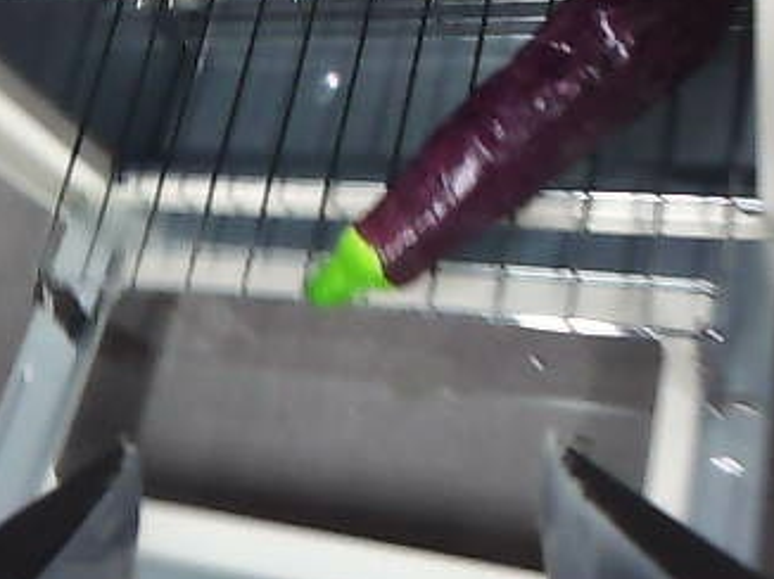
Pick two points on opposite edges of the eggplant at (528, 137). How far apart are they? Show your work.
True size ≈ 3.7 cm
Edge pixels: (478, 87), (562, 171)
Size in the image = √((562 − 478)² + (171 − 87)²) = 119 px
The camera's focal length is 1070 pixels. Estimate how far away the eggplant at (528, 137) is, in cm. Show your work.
Distance = focal length × true size / size in the image = 1070 × 3.7 / 119 = 33.3 cm
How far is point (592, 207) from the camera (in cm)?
37.2
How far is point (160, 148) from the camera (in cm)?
43.4
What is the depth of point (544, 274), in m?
0.380
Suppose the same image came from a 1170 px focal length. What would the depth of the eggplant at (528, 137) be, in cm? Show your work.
Distance = focal length × true size / size in the image = 1170 × 3.7 / 119 = 36.4 cm
